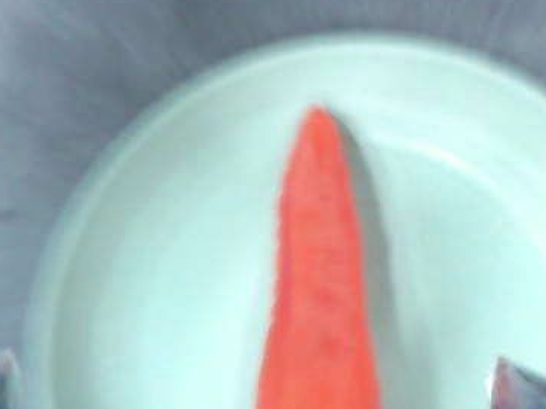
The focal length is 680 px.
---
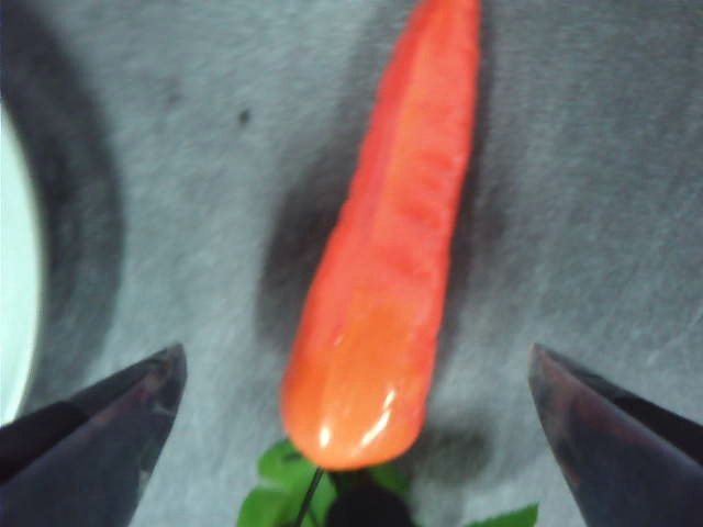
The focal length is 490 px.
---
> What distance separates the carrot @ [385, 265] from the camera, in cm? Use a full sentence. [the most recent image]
The distance between the camera and the carrot @ [385, 265] comes out to 13 cm.
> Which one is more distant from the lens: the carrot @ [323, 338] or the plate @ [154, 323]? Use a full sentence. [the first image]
Given the carrot @ [323, 338] and the plate @ [154, 323], the farther one from the lens is the plate.
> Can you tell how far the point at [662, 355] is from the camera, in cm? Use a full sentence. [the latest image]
The point at [662, 355] is at a depth of 15 cm.
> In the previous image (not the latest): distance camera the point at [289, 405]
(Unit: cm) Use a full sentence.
From the lens, the point at [289, 405] is about 19 cm away.
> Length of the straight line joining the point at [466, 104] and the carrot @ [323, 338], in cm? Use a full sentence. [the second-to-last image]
The carrot @ [323, 338] lies at a distance from the point at [466, 104] of about 9 cm.
